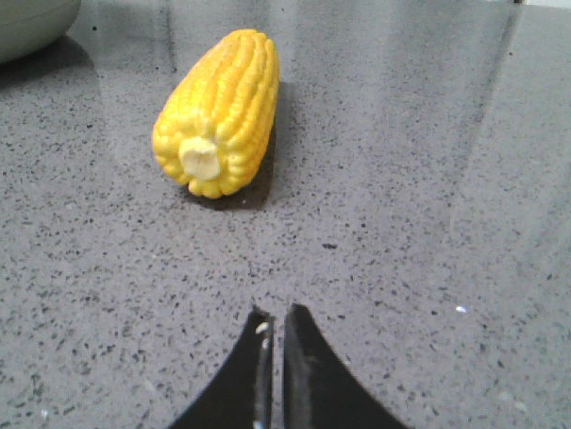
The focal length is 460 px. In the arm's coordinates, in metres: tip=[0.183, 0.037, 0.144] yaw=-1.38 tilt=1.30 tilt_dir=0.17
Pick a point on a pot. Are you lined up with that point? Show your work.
Pot: at (9, 23)
Going straight down, the gripper lands at: (271, 417)
Offset right in the picture ≈ -0.166 m
Offset up in the picture ≈ 0.245 m
Picture right, in the arm's axes = (cos(yaw), sin(yaw)) = (cos(-1.38), sin(-1.38)) = (0.190, -0.982)
Picture up, in the arm's axes = (-sin(yaw), cos(yaw)) = (0.982, 0.190)
Move = offset right · picture right + offset up · picture up = -0.166 · (0.190, -0.982) + 0.245 · (0.982, 0.190) = (0.209, 0.210) m
Goal = tip + move = (0.183, 0.037) + (0.209, 0.210) = (0.392, 0.247) m
Length of the move = √(0.209² + 0.210²) = 0.296 m
Lined up (within 0.02 m)? 0.296 ≥ 0.02, so no
